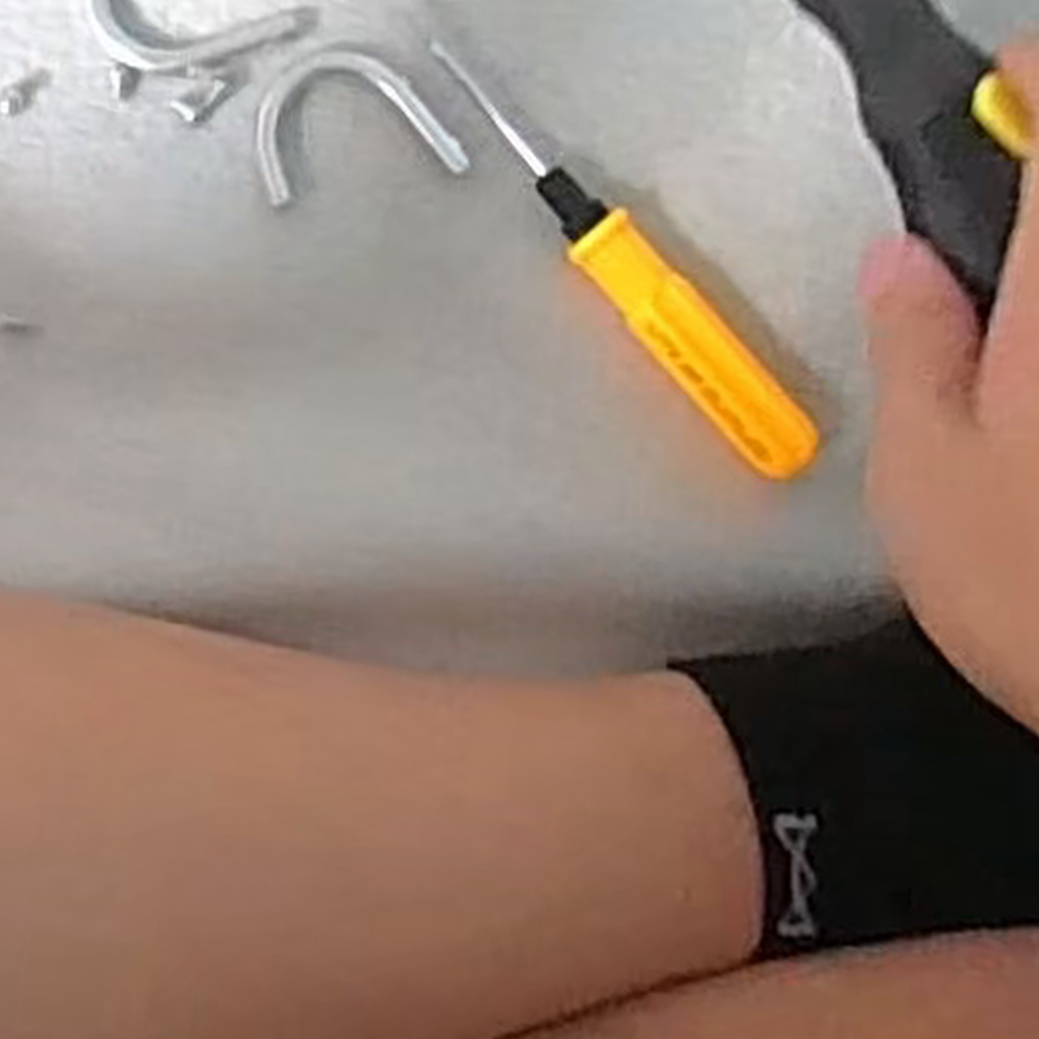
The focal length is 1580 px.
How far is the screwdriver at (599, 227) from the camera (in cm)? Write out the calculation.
Edges: (430, 44), (806, 474)
Physical size across the line of sight ≈ 12.2 cm
Size in the image = √((806 - 430)² + (474 - 44)²) = 571 px
Depth = focal length · physical size / size in the image = 1580 · 12.2 / 571 = 33.8 cm
